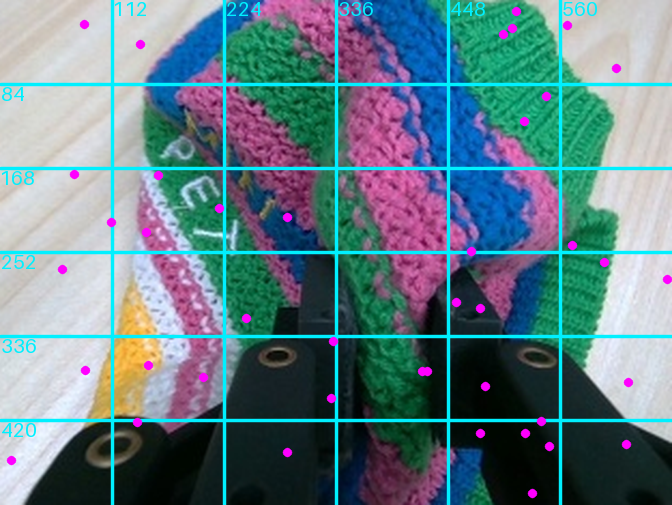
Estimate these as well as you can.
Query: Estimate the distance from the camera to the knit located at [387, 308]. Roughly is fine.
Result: 0.08 m
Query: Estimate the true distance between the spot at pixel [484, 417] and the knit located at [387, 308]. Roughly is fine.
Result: 0.02 m
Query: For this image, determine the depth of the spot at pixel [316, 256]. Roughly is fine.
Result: 0.09 m
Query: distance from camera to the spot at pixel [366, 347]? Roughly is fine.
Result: 0.08 m
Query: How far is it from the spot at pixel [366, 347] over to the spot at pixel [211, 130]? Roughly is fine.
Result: 0.06 m
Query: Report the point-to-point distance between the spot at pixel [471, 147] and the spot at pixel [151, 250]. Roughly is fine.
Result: 0.08 m
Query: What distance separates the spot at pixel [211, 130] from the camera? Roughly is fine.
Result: 0.10 m
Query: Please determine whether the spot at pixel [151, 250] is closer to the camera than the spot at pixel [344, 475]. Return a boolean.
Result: false
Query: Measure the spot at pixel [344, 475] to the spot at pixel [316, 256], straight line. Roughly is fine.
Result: 0.04 m
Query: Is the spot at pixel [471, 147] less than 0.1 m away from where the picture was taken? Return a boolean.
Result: true
